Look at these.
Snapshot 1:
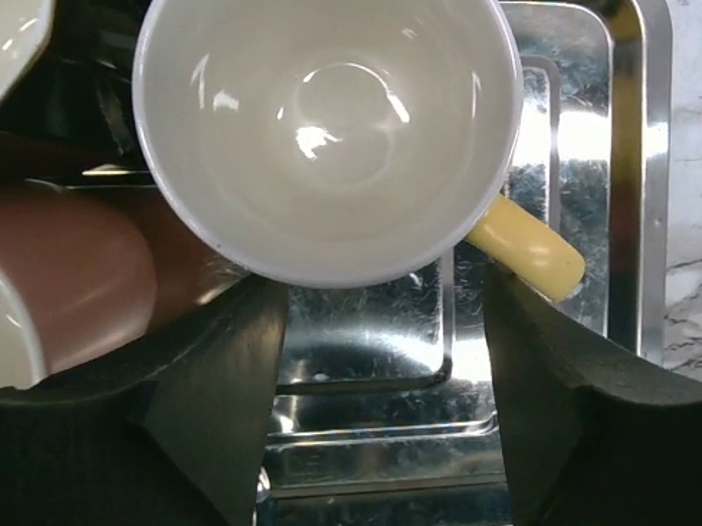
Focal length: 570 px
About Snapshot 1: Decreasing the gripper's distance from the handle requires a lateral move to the right.
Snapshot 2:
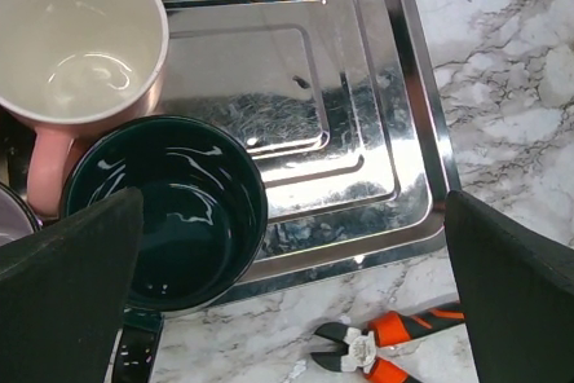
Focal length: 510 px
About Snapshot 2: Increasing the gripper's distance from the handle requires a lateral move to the left.
